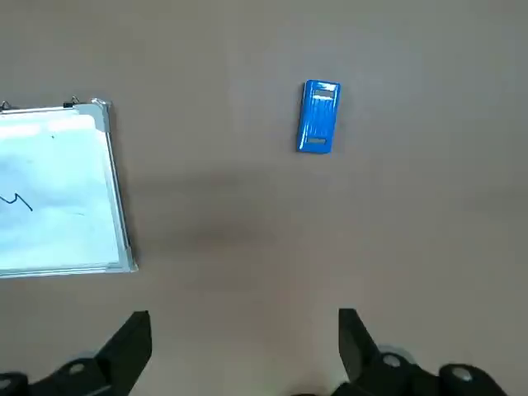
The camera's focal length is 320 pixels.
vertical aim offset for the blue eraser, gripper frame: 0.18 meters up
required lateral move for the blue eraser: Right
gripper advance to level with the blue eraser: 0.35 meters
